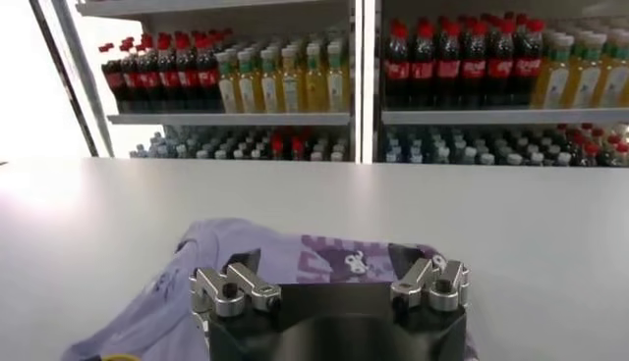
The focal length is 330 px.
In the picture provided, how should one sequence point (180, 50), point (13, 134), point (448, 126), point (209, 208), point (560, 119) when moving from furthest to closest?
point (13, 134), point (448, 126), point (180, 50), point (560, 119), point (209, 208)

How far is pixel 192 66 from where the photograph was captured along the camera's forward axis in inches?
41.84

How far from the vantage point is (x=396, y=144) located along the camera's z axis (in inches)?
46.82

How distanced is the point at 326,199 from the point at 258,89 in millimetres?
743

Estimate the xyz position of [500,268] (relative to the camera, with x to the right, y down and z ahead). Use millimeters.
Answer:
(177, 81, 314)

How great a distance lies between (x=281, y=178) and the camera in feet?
1.632

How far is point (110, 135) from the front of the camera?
2.020 metres

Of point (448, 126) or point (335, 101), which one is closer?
point (335, 101)

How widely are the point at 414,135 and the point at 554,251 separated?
3.019 ft

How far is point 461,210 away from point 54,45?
1.269 meters

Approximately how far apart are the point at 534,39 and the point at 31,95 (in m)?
2.596

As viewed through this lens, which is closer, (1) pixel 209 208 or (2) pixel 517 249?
(2) pixel 517 249

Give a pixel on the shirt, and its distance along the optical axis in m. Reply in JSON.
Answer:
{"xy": [296, 258], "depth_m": 0.332}

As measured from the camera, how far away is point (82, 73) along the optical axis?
1842mm

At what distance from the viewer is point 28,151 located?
219.6 centimetres

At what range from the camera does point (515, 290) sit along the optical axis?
0.949 ft

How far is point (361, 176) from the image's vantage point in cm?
48.8

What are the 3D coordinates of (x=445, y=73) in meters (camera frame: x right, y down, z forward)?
(0.369, -0.323, 0.939)
